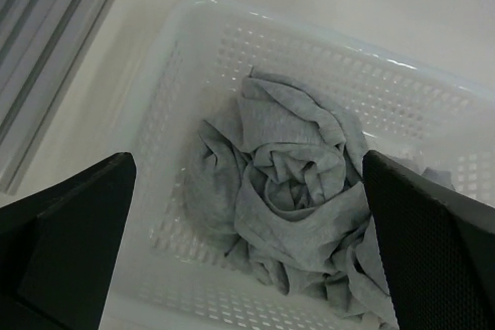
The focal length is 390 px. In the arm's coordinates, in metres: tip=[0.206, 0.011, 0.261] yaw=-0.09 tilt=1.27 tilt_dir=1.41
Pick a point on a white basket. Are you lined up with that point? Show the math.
White basket: pixel (175, 286)
Where the gripper would land if it went straight down: (193, 226)
Offset right in the picture ≈ -0.016 m
Offset up in the picture ≈ -0.051 m
Picture right, in the arm's axes = (cos(yaw), sin(yaw)) = (cos(-0.09), sin(-0.09)) = (0.996, -0.090)
Picture up, in the arm's axes = (-sin(yaw), cos(yaw)) = (0.090, 0.996)
Move = offset right · picture right + offset up · picture up = -0.016 · (0.996, -0.090) + (-0.051) · (0.090, 0.996) = (-0.021, -0.049) m
Target = tip + move = (0.206, 0.011) + (-0.021, -0.049) = (0.185, -0.038) m
Length of the move = √((-0.021)² + (-0.049)²) = 0.053 m
Lined up (within 0.02 m)? 0.053 ≥ 0.02, so no
